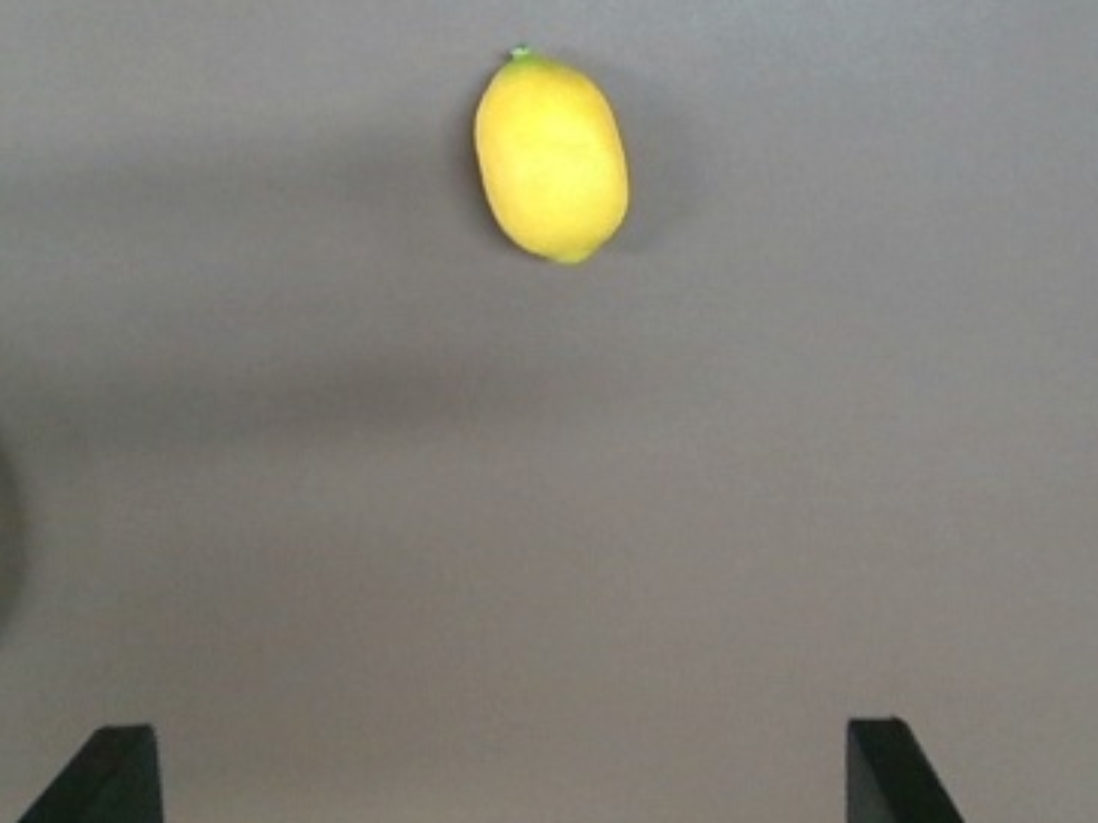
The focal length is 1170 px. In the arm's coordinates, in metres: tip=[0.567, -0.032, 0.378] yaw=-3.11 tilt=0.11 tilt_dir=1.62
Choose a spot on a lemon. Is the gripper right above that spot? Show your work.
Lemon: pixel (553, 164)
Where the gripper would land: (548, 264)
Gap right in the image ≈ 0.002 m
Gap up in the image ≈ 0.045 m
Image right, in the arm's axes = (cos(yaw), sin(yaw)) = (cos(-3.11), sin(-3.11)) = (-1.000, -0.032)
Image up, in the arm's axes = (-sin(yaw), cos(yaw)) = (0.032, -1.000)
Move = gap right * image right + gap up * image up = 0.002 * (-1.000, -0.032) + 0.045 * (0.032, -1.000) = (-0.001, -0.045) m
Goal = tip + move = (0.567, -0.032) + (-0.001, -0.045) = (0.566, -0.077) m
Length of the move = sqrt((-0.001)^2 + (-0.045)^2) = 0.045 m
Lined up (within 0.02 m)? 0.045 >= 0.02, so no
